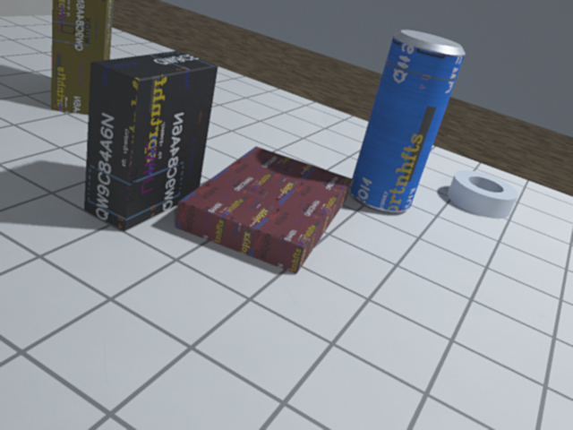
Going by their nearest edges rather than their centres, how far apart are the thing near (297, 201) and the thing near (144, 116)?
1.0 cm.
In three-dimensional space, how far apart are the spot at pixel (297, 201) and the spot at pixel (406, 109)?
10.5 cm.
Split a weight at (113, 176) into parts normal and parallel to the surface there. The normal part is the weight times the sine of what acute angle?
0 deg.
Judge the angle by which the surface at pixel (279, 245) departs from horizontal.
89 deg.
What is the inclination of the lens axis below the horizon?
27 deg.
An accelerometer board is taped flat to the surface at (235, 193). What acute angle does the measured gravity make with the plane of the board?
90 deg.
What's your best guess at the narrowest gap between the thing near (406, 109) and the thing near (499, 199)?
5.1 cm.
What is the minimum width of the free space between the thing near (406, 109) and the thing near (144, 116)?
12.7 cm.
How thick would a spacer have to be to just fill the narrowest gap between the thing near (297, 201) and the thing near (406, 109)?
0.5 cm.
